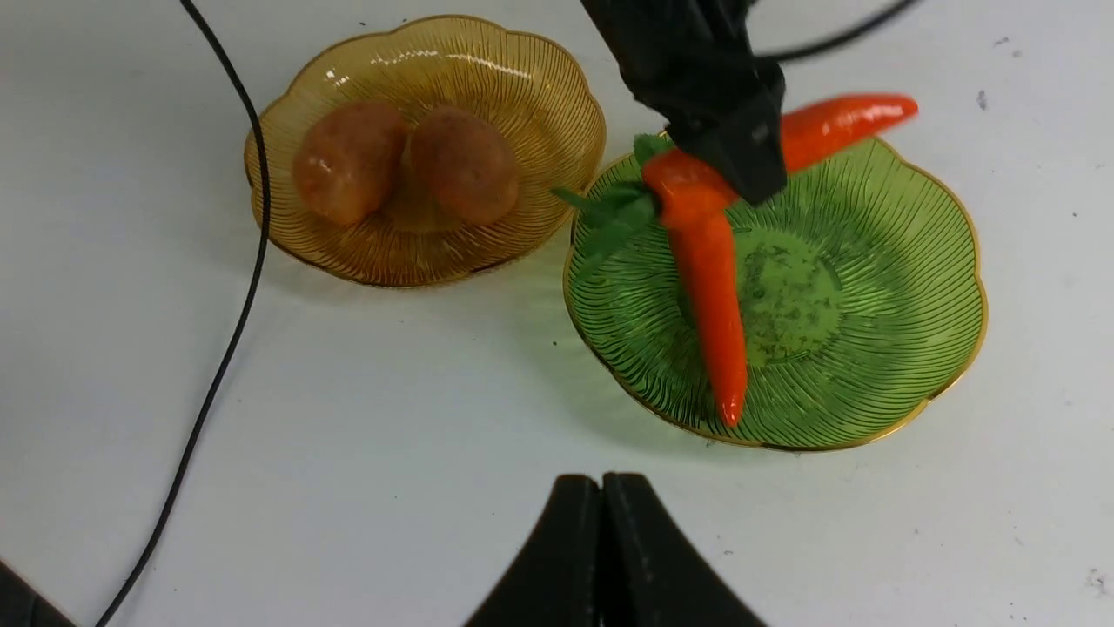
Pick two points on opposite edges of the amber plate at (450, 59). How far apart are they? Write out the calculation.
Physical span: about 23.9 cm
Opposite edges: (269, 165), (606, 135)
Span in the image = sqrt((606 - 269)^2 + (165 - 135)^2) = 338 px
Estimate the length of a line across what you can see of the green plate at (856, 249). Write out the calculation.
Physical span: about 23.2 cm
Opposite edges: (603, 363), (977, 261)
Span in the image = sqrt((977 - 603)^2 + (363 - 261)^2) = 388 px
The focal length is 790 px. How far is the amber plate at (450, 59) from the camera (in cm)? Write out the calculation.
Distance = focal length * physical span / span in the image = 790 * 23.9 / 338 = 55.9 cm
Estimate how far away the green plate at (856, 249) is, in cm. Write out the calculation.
Distance = focal length * physical span / span in the image = 790 * 23.2 / 388 = 47.2 cm
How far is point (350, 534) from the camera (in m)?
0.454
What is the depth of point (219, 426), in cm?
49.4
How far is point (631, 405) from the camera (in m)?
0.483
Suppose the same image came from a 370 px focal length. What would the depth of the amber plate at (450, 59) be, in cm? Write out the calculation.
Distance = focal length * physical span / span in the image = 370 * 23.9 / 338 = 26.2 cm
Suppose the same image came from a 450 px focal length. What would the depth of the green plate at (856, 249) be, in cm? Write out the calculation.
Distance = focal length * physical span / span in the image = 450 * 23.2 / 388 = 26.9 cm
